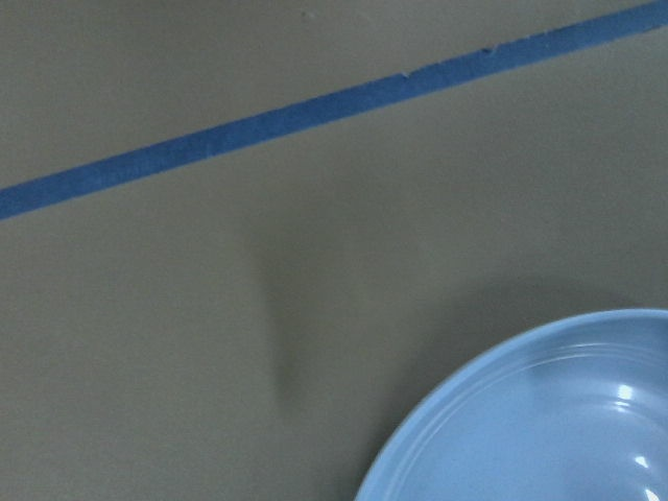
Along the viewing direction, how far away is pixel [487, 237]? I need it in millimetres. 181 mm
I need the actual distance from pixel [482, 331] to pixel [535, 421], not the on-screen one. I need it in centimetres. 3.7 cm
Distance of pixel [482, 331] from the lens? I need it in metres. 0.183 m
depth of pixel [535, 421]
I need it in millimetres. 179 mm
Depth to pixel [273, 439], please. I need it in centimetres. 17.8 cm
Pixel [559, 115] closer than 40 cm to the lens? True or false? true
